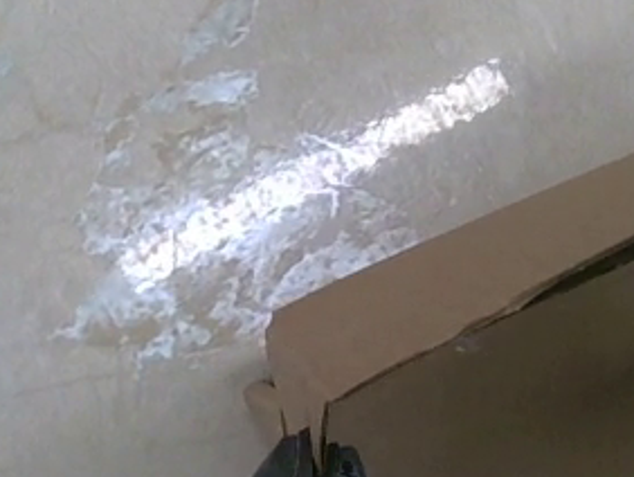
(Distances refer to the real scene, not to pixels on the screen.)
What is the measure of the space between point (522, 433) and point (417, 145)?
0.395ft

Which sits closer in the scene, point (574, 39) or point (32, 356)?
point (32, 356)

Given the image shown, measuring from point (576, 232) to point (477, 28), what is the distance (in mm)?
134

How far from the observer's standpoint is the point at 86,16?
0.846 feet

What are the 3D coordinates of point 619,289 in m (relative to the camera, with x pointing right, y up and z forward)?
(0.061, -0.010, 0.173)

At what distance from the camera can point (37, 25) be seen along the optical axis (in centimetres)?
25.6

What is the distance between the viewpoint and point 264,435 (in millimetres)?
248

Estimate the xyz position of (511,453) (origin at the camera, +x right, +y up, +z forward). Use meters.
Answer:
(0.038, -0.042, 0.168)

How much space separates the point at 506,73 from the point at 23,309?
0.16m

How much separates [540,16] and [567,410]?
152mm

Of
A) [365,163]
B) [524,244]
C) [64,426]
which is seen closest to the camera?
[524,244]

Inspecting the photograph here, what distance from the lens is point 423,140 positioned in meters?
0.27

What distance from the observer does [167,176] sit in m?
0.26

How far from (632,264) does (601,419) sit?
32 mm

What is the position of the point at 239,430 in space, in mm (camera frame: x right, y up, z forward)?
(-22, -55, 250)

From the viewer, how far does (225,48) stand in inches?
10.35

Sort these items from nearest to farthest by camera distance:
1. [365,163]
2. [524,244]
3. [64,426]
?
[524,244] → [64,426] → [365,163]

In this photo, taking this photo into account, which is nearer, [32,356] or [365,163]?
[32,356]

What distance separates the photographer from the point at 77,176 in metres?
0.25

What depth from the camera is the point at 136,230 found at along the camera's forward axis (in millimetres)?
253

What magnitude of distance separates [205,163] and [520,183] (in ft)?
0.32

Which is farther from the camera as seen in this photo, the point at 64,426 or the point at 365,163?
the point at 365,163

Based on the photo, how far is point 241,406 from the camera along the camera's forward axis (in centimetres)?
25.1
